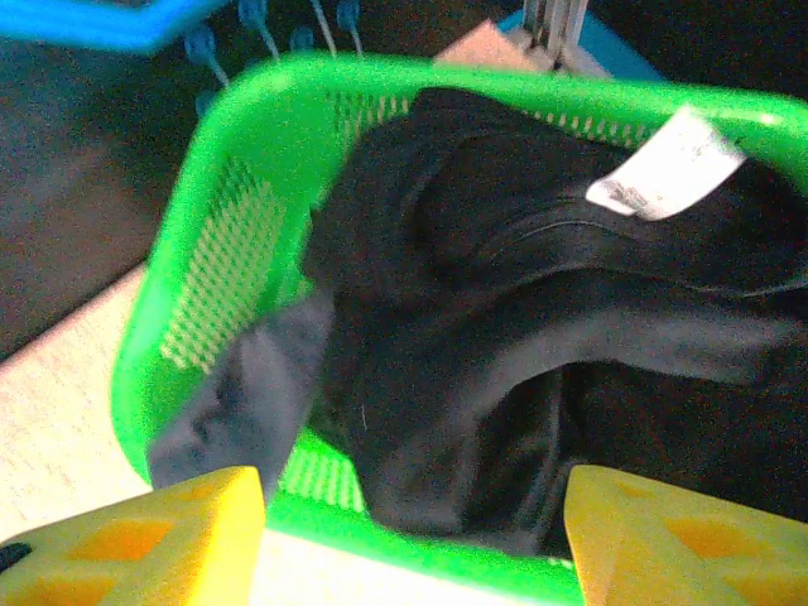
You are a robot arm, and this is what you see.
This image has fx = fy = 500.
What side-to-side motion aligns the claw with the crumpled dark garment near 505,328?
Answer: 38 mm right
Range to the white label near 665,160?
Answer: ~243 mm
Along the approach axis only, how far from the fingertips to the crumpled dark garment near 505,328?
Answer: ~108 mm
In 3D, how far are the fingertips from the green basket near 177,265?
Answer: ~235 mm
Exercise: find the lateral displacement from the fingertips to the white label near 665,160.
Answer: 127 mm right
